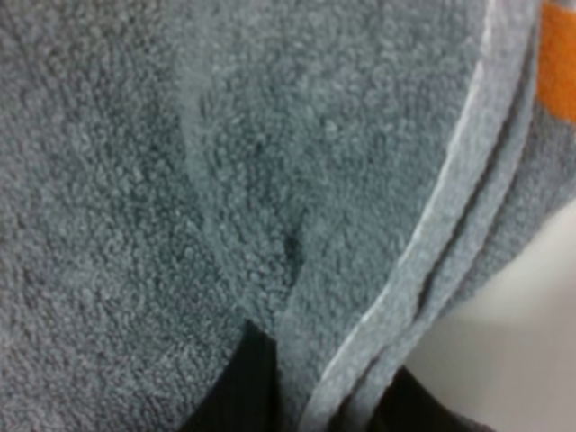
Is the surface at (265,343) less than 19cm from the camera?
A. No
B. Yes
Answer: B
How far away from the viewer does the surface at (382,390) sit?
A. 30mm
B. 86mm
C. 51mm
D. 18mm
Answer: B
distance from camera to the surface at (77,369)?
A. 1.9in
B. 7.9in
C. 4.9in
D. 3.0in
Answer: C
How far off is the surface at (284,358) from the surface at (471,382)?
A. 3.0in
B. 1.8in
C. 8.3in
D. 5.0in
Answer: B
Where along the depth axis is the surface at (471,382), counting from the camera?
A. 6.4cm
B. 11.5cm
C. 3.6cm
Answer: B
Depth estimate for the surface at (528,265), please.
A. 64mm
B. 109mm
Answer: B
